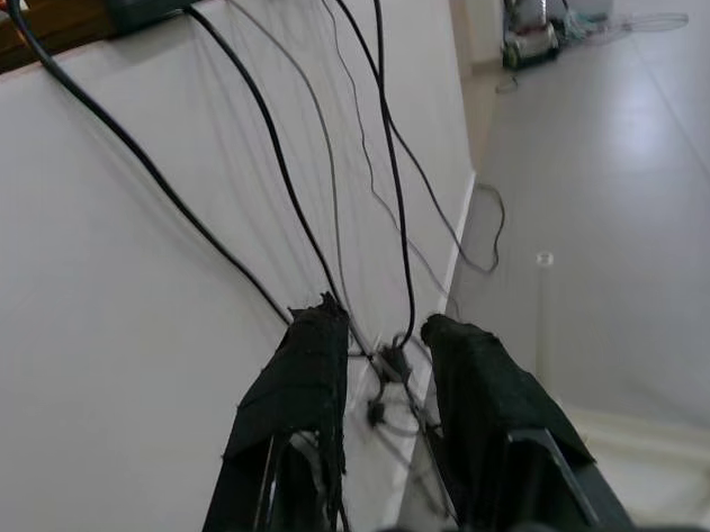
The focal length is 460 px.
Distance from camera: which is greater, the white wall at pixel (129, 277) or pixel (47, 251)? Tell me briefly.

The white wall at pixel (129, 277) is deeper.

Pixel (46, 72) or pixel (132, 240), which one's closer? Tell me briefly.

Closer: pixel (46, 72)

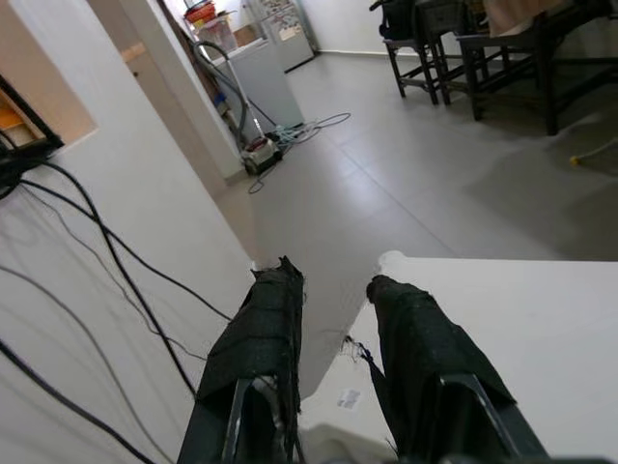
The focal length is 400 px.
Distance from camera: which is greater, pixel (33, 306) or the small unreadable sticker at pixel (350, 397)? Tell me briefly.

The small unreadable sticker at pixel (350, 397) is deeper.

Pixel (20, 155) or pixel (127, 128), which one's closer? Tell me briefly.

Closer: pixel (20, 155)

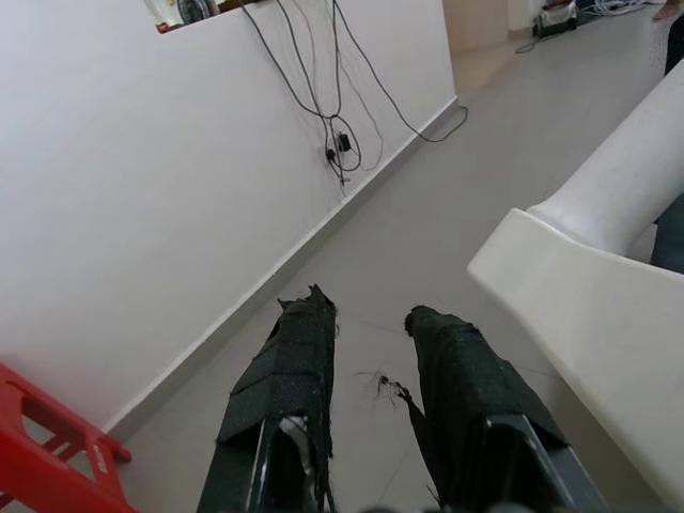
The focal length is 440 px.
Pixel (312, 131) or pixel (64, 33), which one's closer? Tell me briefly.

Closer: pixel (64, 33)

